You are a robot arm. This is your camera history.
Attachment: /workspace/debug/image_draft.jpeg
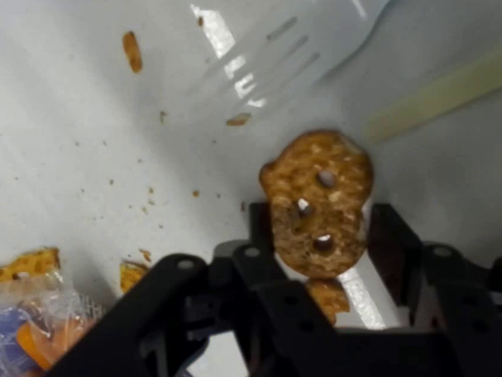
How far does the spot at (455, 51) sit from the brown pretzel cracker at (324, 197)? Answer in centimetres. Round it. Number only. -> 6
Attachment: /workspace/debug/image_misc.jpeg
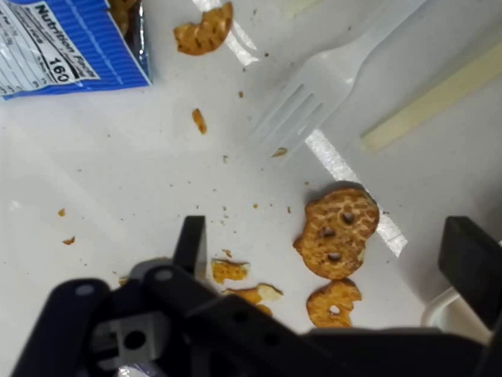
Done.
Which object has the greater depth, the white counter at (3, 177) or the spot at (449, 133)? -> white counter at (3, 177)
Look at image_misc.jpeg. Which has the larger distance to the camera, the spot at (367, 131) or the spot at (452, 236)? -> spot at (367, 131)
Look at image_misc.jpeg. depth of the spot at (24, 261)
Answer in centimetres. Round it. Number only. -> 28
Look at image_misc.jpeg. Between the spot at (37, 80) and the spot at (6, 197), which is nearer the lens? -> spot at (37, 80)
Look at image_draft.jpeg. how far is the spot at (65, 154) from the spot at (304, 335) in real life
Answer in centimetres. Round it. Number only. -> 13
